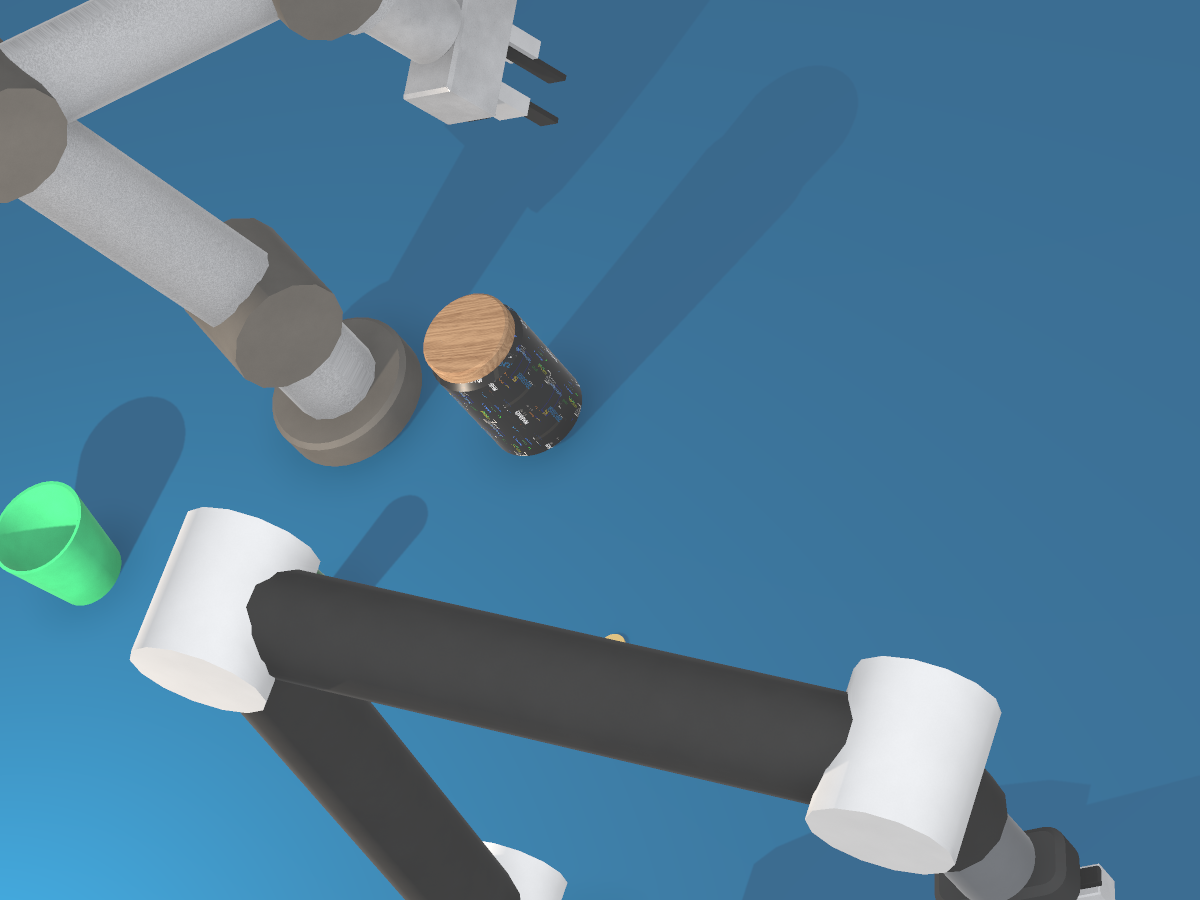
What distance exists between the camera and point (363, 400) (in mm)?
2982

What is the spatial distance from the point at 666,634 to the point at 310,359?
1.217ft

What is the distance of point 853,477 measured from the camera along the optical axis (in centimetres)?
276.8

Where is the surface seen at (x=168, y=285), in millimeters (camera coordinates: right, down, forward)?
(-328, -125, 2816)

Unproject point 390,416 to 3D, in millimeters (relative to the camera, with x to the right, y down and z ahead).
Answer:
(-168, -27, 2975)

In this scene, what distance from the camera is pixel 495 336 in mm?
2824

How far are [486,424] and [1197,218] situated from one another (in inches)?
22.41

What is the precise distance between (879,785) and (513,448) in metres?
1.00

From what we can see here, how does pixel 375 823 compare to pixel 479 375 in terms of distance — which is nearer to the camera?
pixel 375 823

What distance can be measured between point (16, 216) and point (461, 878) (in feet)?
3.66

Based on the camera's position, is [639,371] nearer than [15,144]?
No

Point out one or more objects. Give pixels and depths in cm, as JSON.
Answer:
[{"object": "cup", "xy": [57, 544], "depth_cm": 307.6}]

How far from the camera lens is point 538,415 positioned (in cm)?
287.6

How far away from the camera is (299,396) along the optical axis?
2964mm

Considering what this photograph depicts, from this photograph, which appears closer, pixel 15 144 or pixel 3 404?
pixel 15 144

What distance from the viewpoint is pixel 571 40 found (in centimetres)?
312.8

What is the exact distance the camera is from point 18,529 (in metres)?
3.05

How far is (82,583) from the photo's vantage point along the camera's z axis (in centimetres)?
302.5
